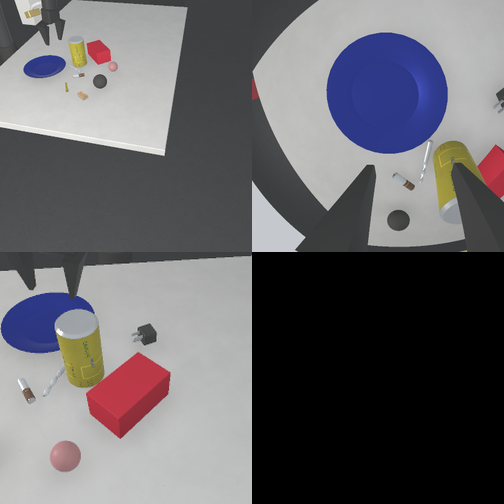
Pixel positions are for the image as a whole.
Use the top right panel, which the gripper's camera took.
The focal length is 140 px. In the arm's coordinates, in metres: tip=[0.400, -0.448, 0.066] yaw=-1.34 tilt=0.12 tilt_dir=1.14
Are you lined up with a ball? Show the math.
Ball: at (398, 220)
Going straight down, the gripper lands at: (415, 122)
Gap right in the picture ≈ -0.027 m
Gap up in the picture ≈ -0.228 m
Picture right, in the arm's axes = (cos(yaw), sin(yaw)) = (cos(-1.34), sin(-1.34)) = (0.229, -0.973)
Picture up, in the arm's axes = (-sin(yaw), cos(yaw)) = (0.973, 0.229)
Move = gap right × picture right + gap up × picture up = -0.027 × (0.229, -0.973) + (-0.228) × (0.973, 0.229) = (-0.228, -0.026) m
Goal = tip + move = (0.400, -0.448) + (-0.228, -0.026) = (0.172, -0.474) m
Length of the move = √((-0.228)² + (-0.026)²) = 0.229 m
Lined up (within 0.02 m)? 0.229 ≥ 0.02, so no
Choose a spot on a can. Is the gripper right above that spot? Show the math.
Can: at (444, 180)
Going straight down, the gripper lands at: (415, 122)
Gap right in the picture ≈ 0.038 m
Gap up in the picture ≈ -0.046 m
Picture right, in the arm's axes = (cos(yaw), sin(yaw)) = (cos(-1.34), sin(-1.34)) = (0.229, -0.973)
Picture up, in the arm's axes = (-sin(yaw), cos(yaw)) = (0.973, 0.229)
Move = gap right × picture right + gap up × picture up = 0.038 × (0.229, -0.973) + (-0.046) × (0.973, 0.229) = (-0.036, -0.048) m
Goal = tip + move = (0.400, -0.448) + (-0.036, -0.048) = (0.364, -0.496) m
Length of the move = √((-0.036)² + (-0.048)²) = 0.060 m
Lined up (within 0.02 m)? 0.060 ≥ 0.02, so no
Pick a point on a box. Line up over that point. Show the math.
Box: at (499, 170)
Going straight down, the gripper lands at: (415, 122)
Gap right in the picture ≈ 0.144 m
Gap up in the picture ≈ -0.062 m
Picture right, in the arm's axes = (cos(yaw), sin(yaw)) = (cos(-1.34), sin(-1.34)) = (0.229, -0.973)
Picture up, in the arm's axes = (-sin(yaw), cos(yaw)) = (0.973, 0.229)
Move = gap right × picture right + gap up × picture up = 0.144 × (0.229, -0.973) + (-0.062) × (0.973, 0.229) = (-0.027, -0.154) m
Goal = tip + move = (0.400, -0.448) + (-0.027, -0.154) = (0.373, -0.602) m
Length of the move = √((-0.027)² + (-0.154)²) = 0.156 m
Lined up before moving (within 0.02 m)? 0.156 ≥ 0.02, so no
